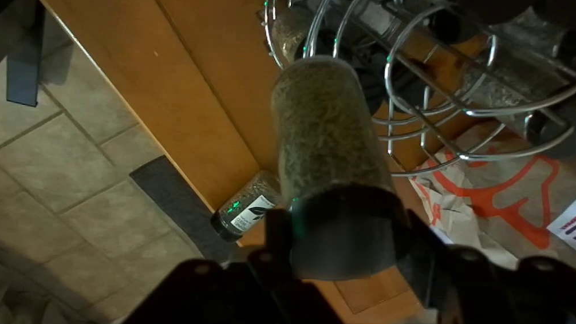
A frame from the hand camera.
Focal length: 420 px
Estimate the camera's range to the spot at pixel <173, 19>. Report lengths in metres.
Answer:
0.389 m.
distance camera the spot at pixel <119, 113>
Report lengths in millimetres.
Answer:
1380 mm.
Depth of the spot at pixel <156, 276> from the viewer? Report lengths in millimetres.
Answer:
1855 mm.
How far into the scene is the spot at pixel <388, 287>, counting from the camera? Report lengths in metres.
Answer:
0.703 m.
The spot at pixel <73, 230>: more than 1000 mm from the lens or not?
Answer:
Yes.
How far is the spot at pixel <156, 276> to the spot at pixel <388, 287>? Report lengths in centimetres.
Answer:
141.8 cm.
